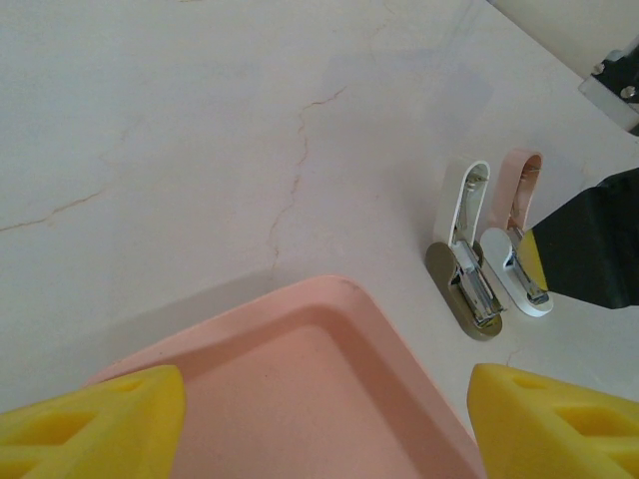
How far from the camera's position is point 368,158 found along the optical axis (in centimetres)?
31.3

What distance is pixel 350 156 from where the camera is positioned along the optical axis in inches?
12.13

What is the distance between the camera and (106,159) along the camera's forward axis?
24.0 cm

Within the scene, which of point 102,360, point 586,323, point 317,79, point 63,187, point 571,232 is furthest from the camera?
point 317,79

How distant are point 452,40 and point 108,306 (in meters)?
0.502

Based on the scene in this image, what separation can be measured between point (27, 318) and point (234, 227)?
0.363ft

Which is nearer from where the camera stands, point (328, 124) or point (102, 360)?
point (102, 360)

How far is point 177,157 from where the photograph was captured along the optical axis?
257 millimetres

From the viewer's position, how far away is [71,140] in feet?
0.791

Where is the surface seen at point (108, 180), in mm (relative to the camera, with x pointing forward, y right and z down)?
(232, -126, -35)

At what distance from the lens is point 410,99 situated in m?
0.384

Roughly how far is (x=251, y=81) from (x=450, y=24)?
34.8 cm

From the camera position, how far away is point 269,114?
1.015 ft

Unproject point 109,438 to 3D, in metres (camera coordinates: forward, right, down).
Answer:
(0.064, -0.035, 0.033)

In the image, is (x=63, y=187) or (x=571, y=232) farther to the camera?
(x=63, y=187)

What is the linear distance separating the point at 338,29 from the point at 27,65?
0.964 feet

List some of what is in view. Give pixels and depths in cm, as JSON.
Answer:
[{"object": "pink tray", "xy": [329, 299], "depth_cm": 20.4}]

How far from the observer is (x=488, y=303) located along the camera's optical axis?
238 millimetres
